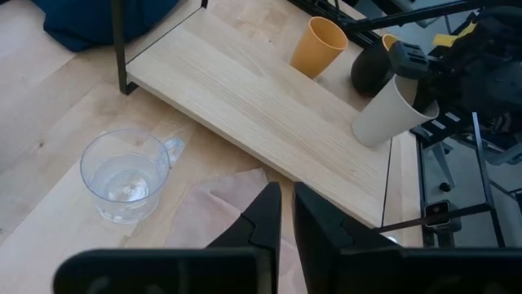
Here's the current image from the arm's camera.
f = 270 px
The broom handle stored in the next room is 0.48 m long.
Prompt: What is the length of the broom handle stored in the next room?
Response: The broom handle is 0.48 m long.

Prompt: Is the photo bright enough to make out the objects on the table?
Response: Yes, the lighting is bright enough to see the objects on the table clearly.

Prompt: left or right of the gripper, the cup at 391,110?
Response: Right

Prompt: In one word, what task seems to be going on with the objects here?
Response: Tidying

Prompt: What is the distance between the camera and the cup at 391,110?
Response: 35.9 centimetres

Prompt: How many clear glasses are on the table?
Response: One clear glass

